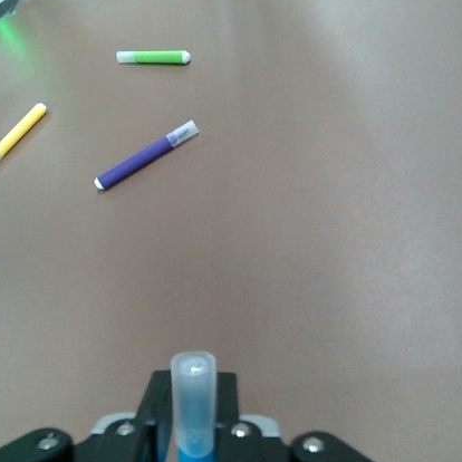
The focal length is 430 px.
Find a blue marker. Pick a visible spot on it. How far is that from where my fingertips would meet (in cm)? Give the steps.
Where the fingertips would meet: at (196, 398), depth ≈ 16.4 cm
Blue marker: at (181, 134), depth ≈ 48.8 cm
Ahead = object depth - fingertip depth = 48.8 - 16.4 = 32.4 cm
Right of the fingertips ≈ -3.8 cm
Down from the fingertips ≈ -18.1 cm
Total distance = √(ahead² + right² + down²) = √(32.4² + (-3.8)² + (-18.1)²) = 37.3 cm
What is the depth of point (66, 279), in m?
0.43
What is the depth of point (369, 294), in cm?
32.1
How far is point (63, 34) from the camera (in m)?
0.78
